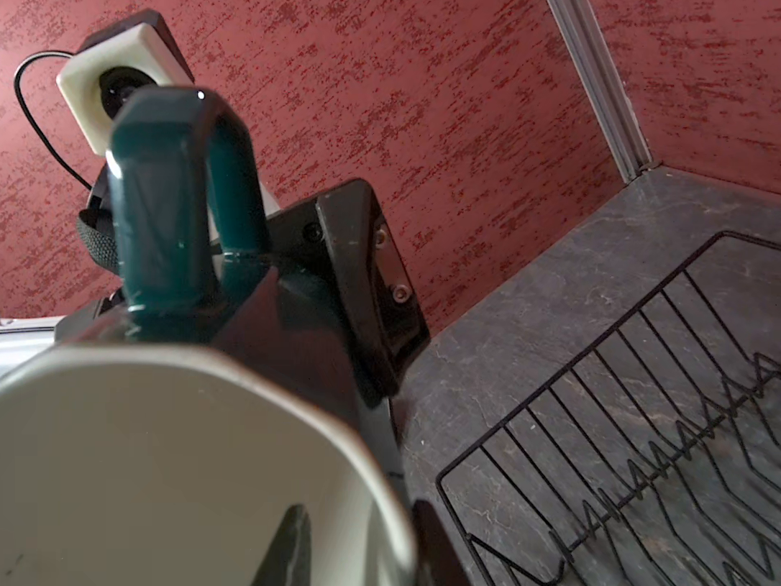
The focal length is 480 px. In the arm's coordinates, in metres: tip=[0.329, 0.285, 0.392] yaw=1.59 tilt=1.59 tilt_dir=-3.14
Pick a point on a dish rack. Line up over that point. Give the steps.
Dish rack: at (750, 510)
Spot straight below the gripper: below the image
Offset right in the image ≈ 0.124 m
Offset up in the image ≈ 0.195 m
Image right, in the arm's axes = (cos(yaw), sin(yaw)) = (cos(1.59), sin(1.59)) = (-0.019, 1.000)
Image up, in the arm's axes = (-sin(yaw), cos(yaw)) = (-1.000, -0.019)
Move = offset right · image right + offset up · image up = 0.124 · (-0.019, 1.000) + 0.195 · (-1.000, -0.019) = (-0.197, 0.120) m
Goal = tip + move = (0.329, 0.285) + (-0.197, 0.120) = (0.132, 0.405) m
Distance to move = √((-0.197)² + 0.120²) = 0.231 m
Lined up before moving (within 0.02 m)? 0.231 ≥ 0.02, so no
